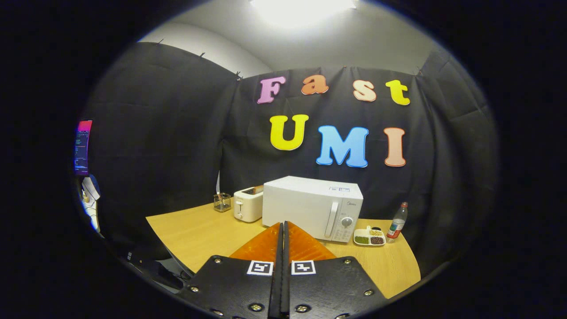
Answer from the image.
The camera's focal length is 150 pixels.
**Question:** Check: the microwave at x=312, y=206 nearer than 70cm to camera?
**Answer:** Yes

**Question:** Tell me which of the spot at pixel x=353, y=125 and the desk at x=199, y=230 is more distant from the lens.
**Answer:** The spot at pixel x=353, y=125

**Question:** Which one is farther, camera-wise: the spot at pixel x=229, y=160 or the spot at pixel x=203, y=221?
**Answer:** The spot at pixel x=229, y=160

